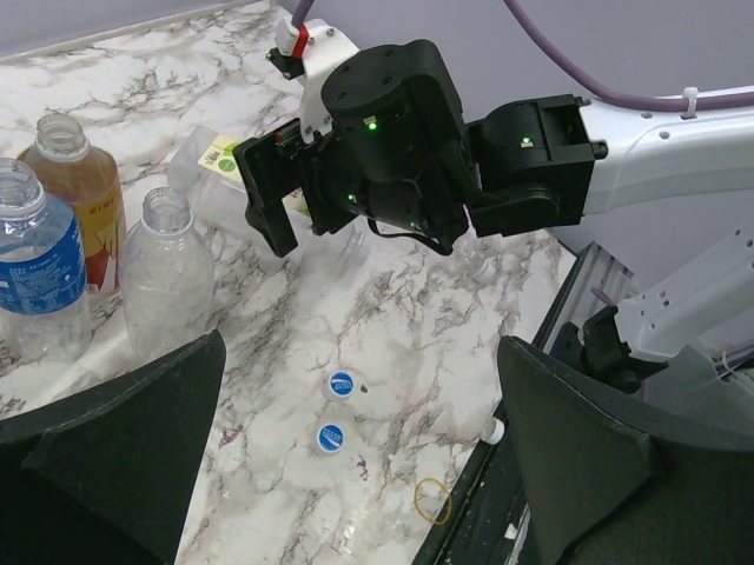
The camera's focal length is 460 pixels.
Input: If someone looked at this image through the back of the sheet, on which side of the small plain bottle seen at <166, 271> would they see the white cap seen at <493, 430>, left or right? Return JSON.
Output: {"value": "left"}
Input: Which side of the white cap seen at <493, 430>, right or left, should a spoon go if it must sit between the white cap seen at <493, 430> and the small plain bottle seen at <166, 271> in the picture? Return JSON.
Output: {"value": "left"}
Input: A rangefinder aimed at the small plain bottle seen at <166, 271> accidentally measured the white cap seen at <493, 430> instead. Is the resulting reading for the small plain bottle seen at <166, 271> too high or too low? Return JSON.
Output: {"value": "too high"}
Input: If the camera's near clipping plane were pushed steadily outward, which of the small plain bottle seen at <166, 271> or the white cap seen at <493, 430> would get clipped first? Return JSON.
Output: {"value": "the small plain bottle"}
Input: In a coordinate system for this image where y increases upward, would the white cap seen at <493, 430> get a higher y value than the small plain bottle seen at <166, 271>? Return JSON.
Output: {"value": "no"}
